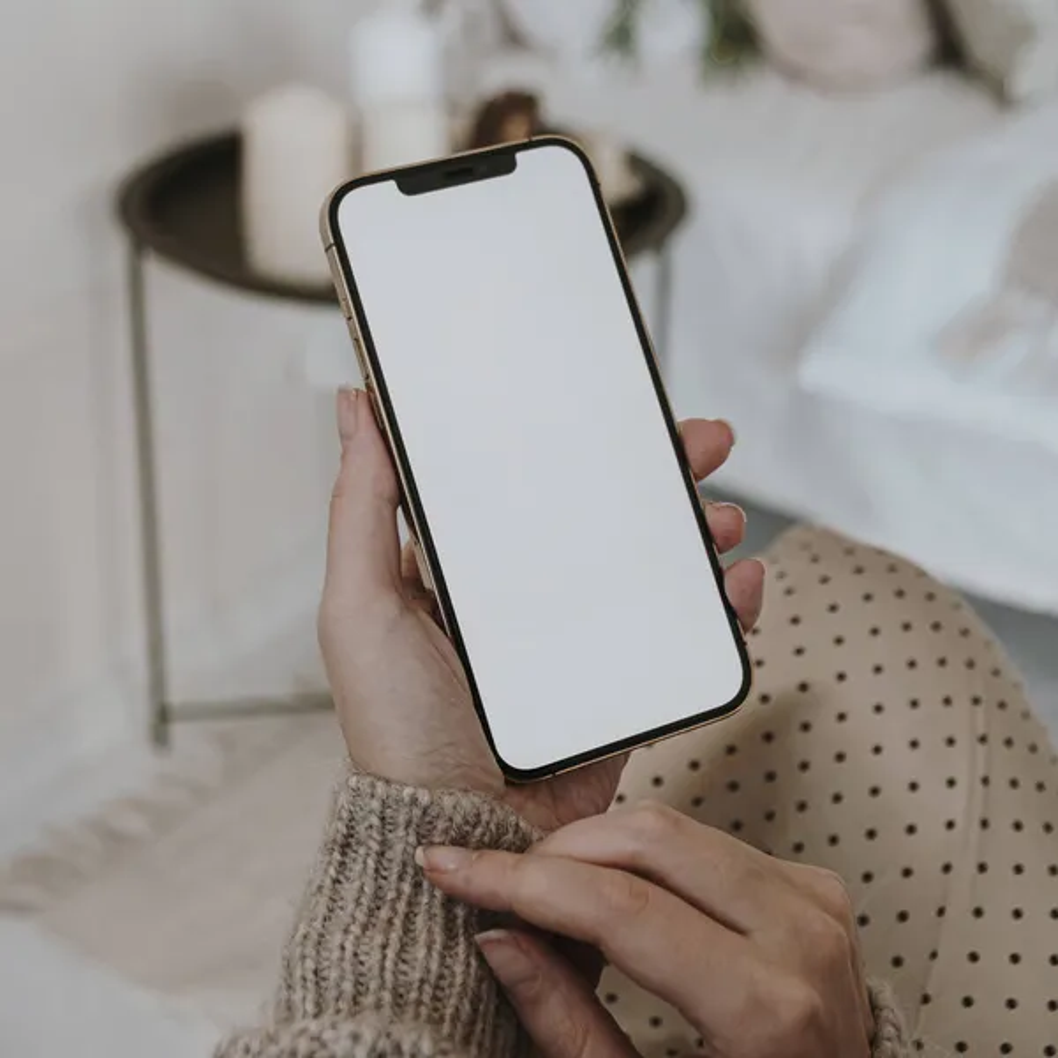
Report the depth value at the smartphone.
22.4 in or so.
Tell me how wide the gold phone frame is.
It measures about 2.5 in.
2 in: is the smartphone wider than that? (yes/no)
Yes
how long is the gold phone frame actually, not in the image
Looks like 5.6 in.
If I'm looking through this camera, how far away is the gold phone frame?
21.8 in from the camera.
